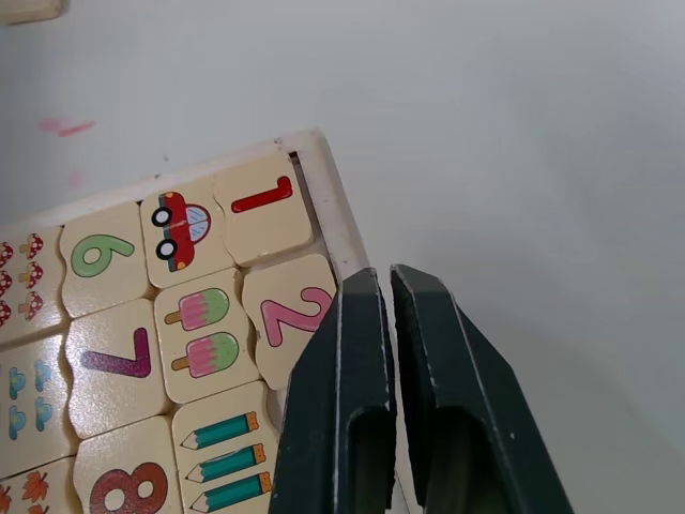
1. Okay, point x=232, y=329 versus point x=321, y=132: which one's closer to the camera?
Point x=232, y=329.
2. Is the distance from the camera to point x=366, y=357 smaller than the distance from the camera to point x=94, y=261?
Yes.
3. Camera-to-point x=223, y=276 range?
About 132 millimetres.
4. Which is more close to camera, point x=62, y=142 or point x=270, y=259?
Point x=270, y=259.
